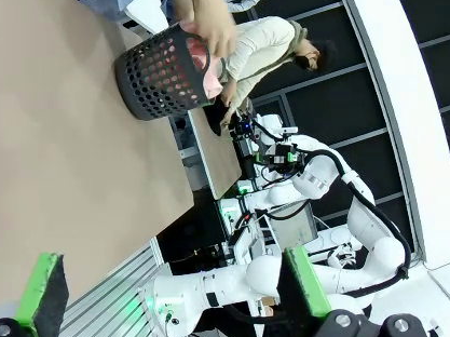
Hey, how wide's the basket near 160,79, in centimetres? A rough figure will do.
roughly 24 centimetres
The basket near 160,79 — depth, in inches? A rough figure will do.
roughly 36 inches
